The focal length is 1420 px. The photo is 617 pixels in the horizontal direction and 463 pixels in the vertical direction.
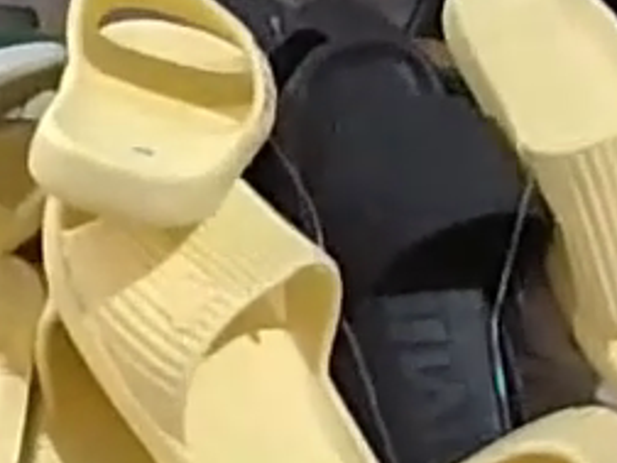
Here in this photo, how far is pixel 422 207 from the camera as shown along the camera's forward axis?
0.64 m

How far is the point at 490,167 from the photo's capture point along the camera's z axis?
2.202 ft

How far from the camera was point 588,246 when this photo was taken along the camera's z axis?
2.074ft

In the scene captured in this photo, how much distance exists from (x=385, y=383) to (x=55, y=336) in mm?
146

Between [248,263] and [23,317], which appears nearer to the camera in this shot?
[248,263]

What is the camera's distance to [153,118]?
0.62 m

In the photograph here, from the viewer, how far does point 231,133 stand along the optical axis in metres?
0.62

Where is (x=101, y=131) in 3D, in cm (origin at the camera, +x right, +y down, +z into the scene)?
(-8.5, -4.1, 58.2)

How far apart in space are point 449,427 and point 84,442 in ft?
0.54

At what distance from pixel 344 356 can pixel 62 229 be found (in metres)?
0.13

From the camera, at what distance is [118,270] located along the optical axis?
580 millimetres

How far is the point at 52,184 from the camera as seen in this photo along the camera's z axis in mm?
554

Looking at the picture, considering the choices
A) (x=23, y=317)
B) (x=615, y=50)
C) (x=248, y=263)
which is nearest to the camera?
(x=248, y=263)

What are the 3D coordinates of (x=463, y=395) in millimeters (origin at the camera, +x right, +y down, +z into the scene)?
(70, 74, 645)

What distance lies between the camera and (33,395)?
61.6 cm

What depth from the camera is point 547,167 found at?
2.122 ft

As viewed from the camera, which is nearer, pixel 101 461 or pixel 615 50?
pixel 101 461

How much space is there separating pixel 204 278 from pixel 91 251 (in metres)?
0.05

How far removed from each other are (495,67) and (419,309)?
0.14 metres

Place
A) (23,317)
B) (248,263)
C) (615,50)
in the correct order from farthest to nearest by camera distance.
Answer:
(615,50)
(23,317)
(248,263)

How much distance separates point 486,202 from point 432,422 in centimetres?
10.3

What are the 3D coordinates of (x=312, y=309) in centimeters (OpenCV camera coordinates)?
(0.2, 3.4, 61.2)
